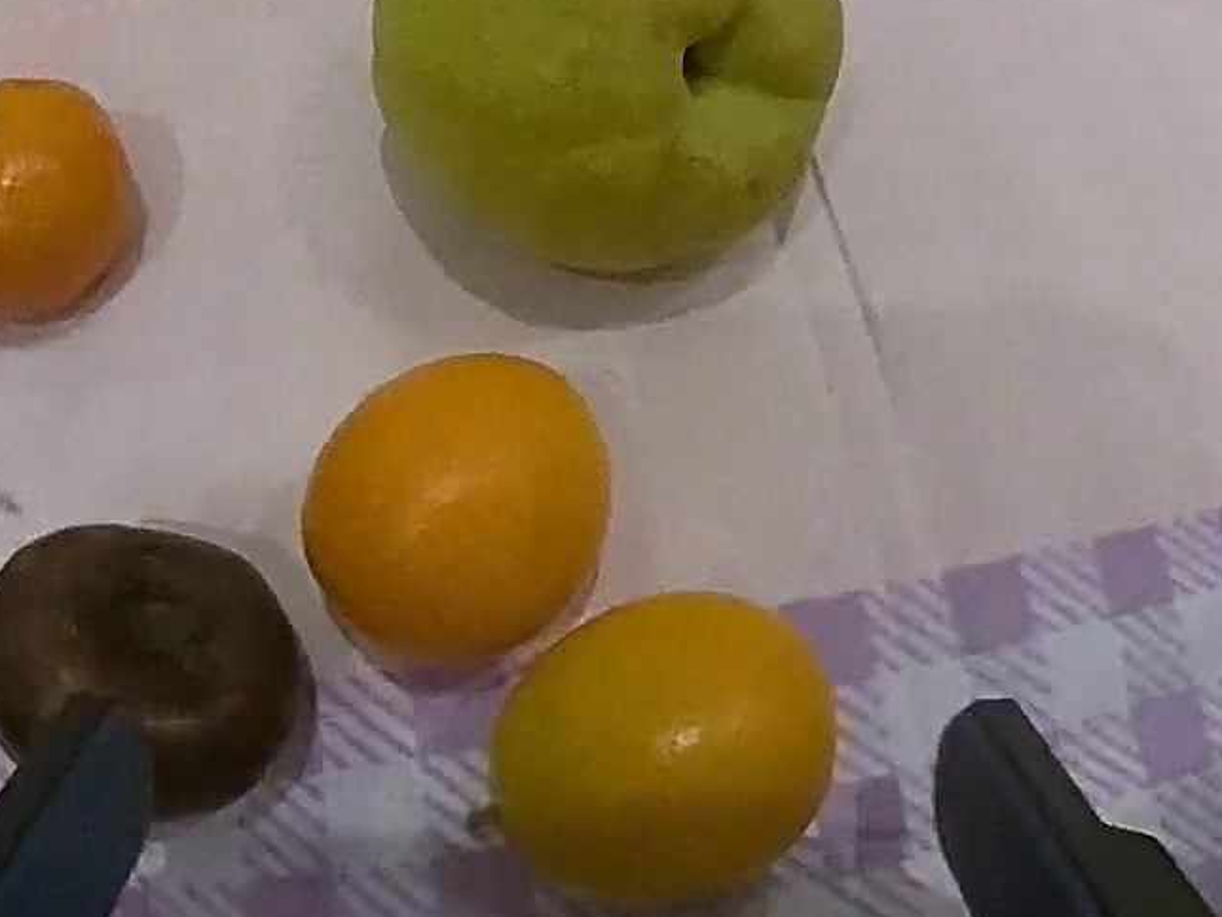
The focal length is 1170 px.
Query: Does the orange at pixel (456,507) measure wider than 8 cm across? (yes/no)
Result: no
